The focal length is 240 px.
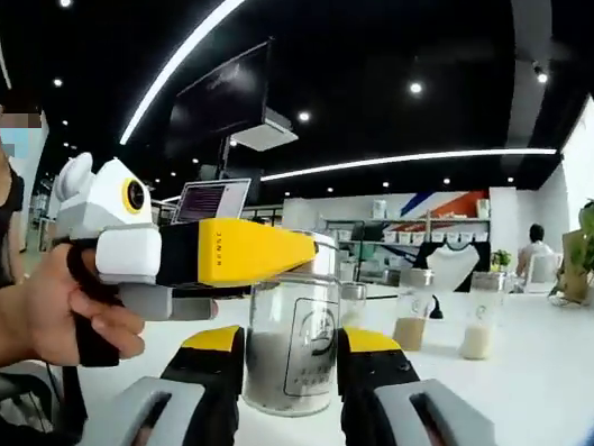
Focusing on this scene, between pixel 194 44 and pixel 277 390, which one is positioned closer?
pixel 277 390

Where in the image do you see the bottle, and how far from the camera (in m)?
(295, 343), 0.091 m

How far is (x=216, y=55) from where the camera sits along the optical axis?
7.259 ft

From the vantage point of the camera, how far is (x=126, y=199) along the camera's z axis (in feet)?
0.433

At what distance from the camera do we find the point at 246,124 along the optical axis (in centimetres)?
66.6

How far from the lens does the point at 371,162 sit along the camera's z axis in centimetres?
388.3

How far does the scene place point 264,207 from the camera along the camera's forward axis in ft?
20.010

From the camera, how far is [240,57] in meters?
0.705

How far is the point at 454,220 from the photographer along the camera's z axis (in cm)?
414.6

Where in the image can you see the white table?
[563,380]

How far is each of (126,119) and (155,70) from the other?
1.628 m

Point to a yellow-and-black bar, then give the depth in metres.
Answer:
[241,254], 0.087 metres

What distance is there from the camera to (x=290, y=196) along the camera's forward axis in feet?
20.303

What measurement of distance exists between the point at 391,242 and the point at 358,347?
5.347m

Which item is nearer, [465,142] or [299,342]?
[299,342]

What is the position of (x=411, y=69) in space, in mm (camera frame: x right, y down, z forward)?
(1332, -1763, 2079)

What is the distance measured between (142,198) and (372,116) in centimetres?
361.3

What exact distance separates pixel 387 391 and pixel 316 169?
4.690 metres

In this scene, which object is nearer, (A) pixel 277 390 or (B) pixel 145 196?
(A) pixel 277 390

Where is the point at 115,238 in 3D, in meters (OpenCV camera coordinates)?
(-0.077, 0.007, 0.080)
